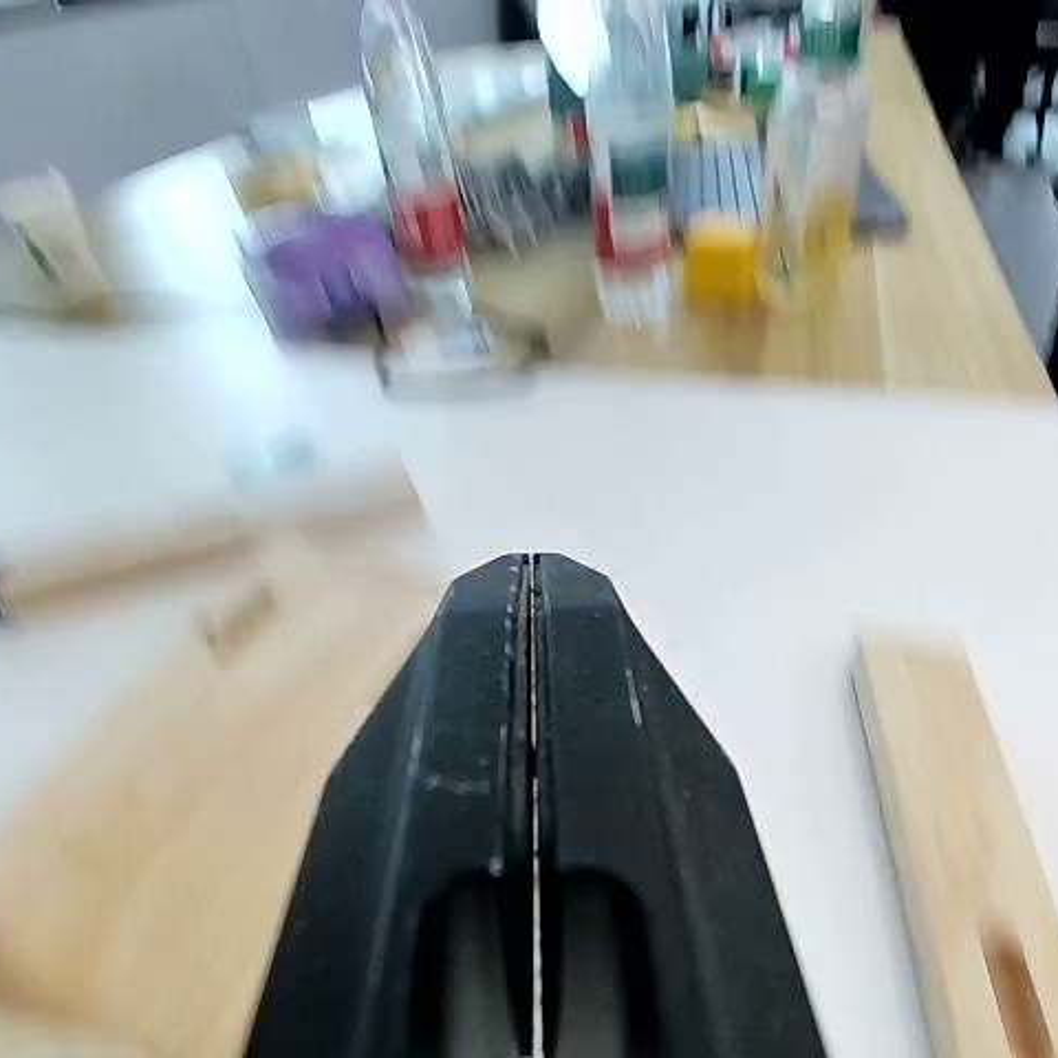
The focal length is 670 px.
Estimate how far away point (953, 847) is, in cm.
18.3
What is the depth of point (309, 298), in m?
0.557
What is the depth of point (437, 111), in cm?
53.7
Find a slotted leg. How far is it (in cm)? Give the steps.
Position in the image: (948, 818)
Edges: (893, 864), (1031, 834)
Span in the image = sqrt((1031 - 893)**2 + (864 - 834)**2) = 141 px
True span ~ 3.7 cm
Depth = focal length * true span / span in the image = 670 * 3.7 / 141 = 17.6 cm
